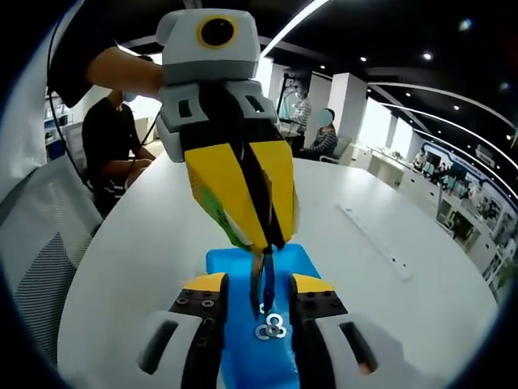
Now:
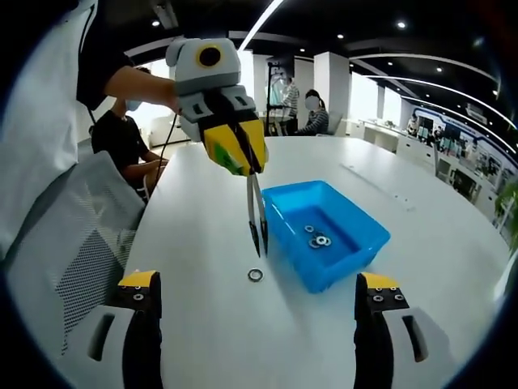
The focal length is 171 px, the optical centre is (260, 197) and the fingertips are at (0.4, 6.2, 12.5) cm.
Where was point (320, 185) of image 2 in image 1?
[295, 251]
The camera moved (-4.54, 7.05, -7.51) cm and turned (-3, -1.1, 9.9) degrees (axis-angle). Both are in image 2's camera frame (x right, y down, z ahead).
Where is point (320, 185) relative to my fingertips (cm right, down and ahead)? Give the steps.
In image 1: (295, 251)
Lens distortion: small
Corrected for the turn = (295, 251) rotated by (3, 1.1, -9.9) degrees = (306, 235)
Parallax in y = 235 - 185 = 50 px
Pixels from centre = 235 - 197 = 38 px
Depth = (focal length * move down - pixels from centre * move ahead) / parallax = (171 * 7.05 - 38 * (-7.51)) / 50 = (1205.55 - (-285.38)) / 50 = 1490.93 / 50 = 29.8 cm
Right of the camera: about 10.8 cm
Down from the camera: about -2.2 cm
From the fingertips = (right, down, depth) - fingertips = (10.8, -2.2, 29.8) - (0.4, 6.2, 12.5) = (10.4, -8.4, 17.3) cm
Between the fingers? no
